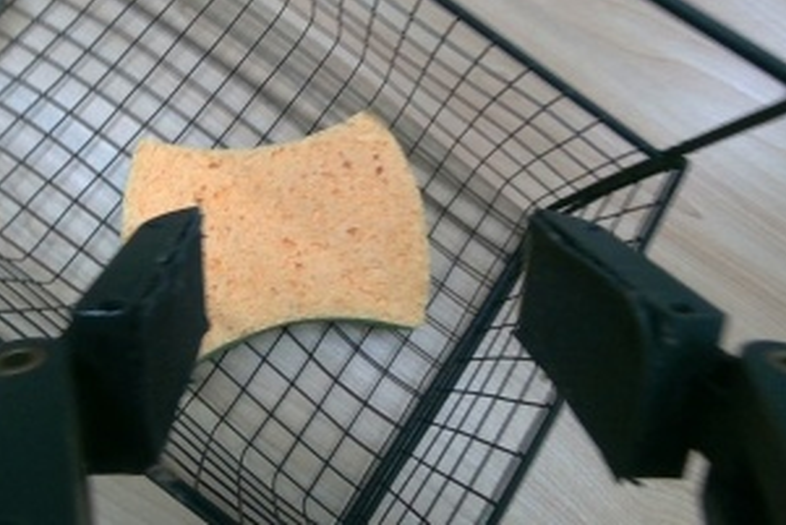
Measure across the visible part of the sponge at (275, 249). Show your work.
Physical size ≈ 5.9 cm
Edge pixels: (263, 146), (285, 322)
Apparent size = √((285 − 263)² + (322 − 146)²) = 177 px
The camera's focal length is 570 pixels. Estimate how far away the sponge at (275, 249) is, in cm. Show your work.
Distance = focal length × physical size ÷ apparent size = 570 × 5.9 ÷ 177 = 19.0 cm
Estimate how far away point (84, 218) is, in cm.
20.9
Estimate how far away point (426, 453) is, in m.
0.199
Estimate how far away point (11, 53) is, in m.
0.223
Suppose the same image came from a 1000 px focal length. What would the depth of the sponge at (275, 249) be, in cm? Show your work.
Distance = focal length × physical size ÷ apparent size = 1000 × 5.9 ÷ 177 = 33.3 cm
